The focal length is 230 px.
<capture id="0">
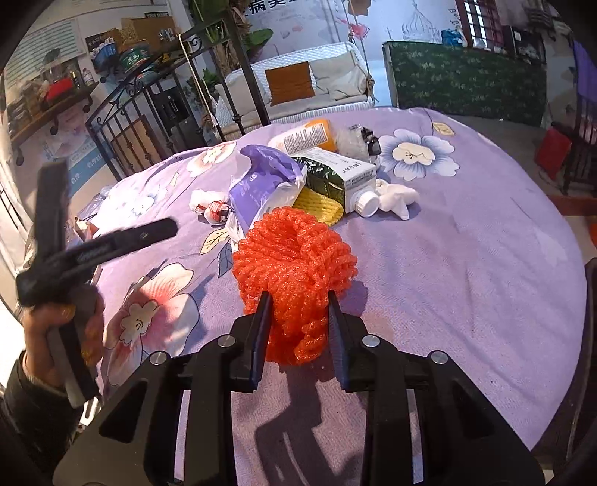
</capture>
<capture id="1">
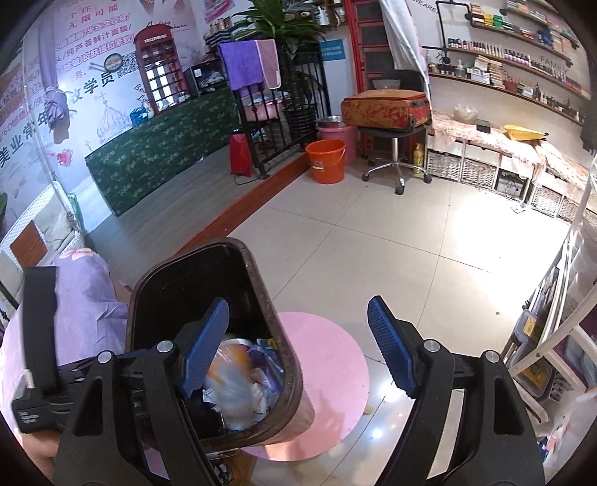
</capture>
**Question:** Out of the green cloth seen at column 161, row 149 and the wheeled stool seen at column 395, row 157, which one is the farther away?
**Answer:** green cloth

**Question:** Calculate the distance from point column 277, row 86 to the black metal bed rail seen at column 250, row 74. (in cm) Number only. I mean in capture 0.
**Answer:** 103.9

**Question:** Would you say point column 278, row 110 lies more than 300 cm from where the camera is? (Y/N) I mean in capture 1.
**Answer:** N

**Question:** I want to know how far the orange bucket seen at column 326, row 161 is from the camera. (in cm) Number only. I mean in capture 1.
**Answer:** 149.0

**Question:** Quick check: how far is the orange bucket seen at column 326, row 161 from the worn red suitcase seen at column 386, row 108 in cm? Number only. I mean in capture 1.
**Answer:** 55.5

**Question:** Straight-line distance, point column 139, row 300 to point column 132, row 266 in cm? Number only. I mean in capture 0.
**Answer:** 9.9

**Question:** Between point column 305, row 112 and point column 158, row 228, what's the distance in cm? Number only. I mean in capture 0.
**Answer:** 136.1

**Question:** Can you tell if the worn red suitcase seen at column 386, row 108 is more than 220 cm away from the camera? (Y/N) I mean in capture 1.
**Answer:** N

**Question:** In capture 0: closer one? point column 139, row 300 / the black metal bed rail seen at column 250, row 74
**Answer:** point column 139, row 300

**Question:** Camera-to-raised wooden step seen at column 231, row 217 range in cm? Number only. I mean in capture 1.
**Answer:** 139.8

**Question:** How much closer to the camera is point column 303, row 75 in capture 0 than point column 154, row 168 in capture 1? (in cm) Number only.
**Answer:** 48.8

